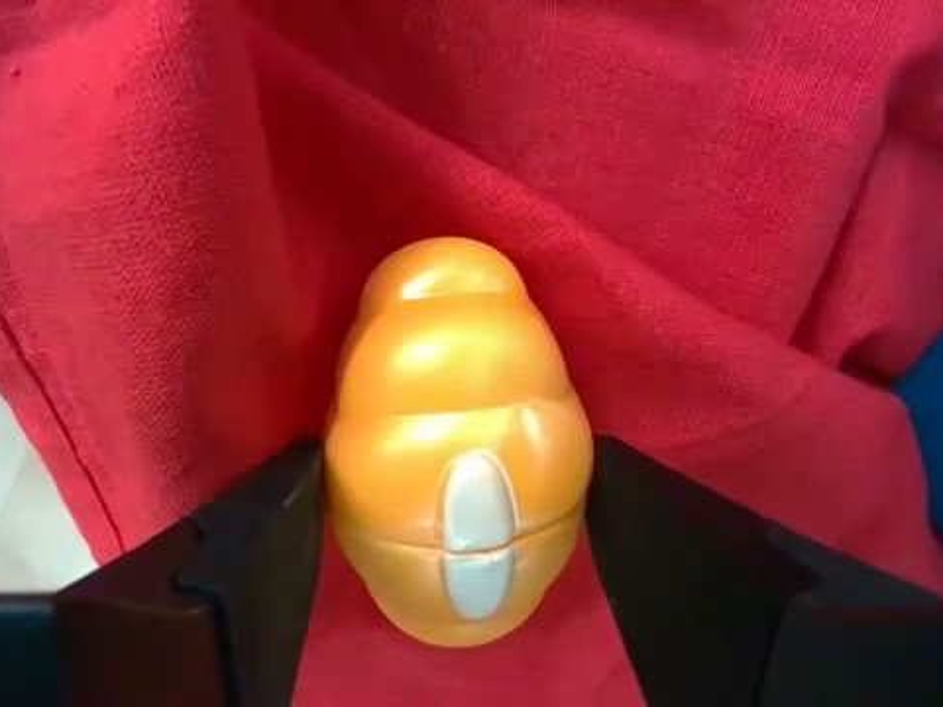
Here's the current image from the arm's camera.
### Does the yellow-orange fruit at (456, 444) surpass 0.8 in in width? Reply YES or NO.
YES

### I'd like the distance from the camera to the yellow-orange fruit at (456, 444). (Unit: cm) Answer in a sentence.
Along the camera's viewing axis, the yellow-orange fruit at (456, 444) is 8.0 cm out.

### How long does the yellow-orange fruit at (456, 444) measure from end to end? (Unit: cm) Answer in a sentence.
The longest side of the yellow-orange fruit at (456, 444) is approximately 5.7 cm.

